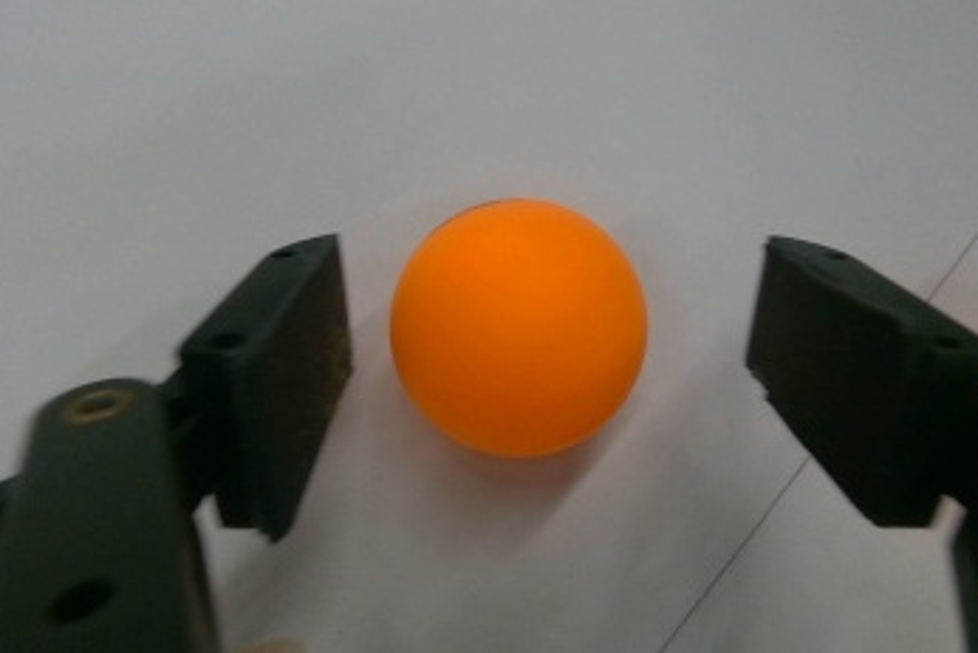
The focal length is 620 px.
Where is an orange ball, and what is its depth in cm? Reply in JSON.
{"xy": [518, 309], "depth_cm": 8.1}
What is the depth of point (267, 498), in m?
0.068
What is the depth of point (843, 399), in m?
0.078
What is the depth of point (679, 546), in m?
0.109
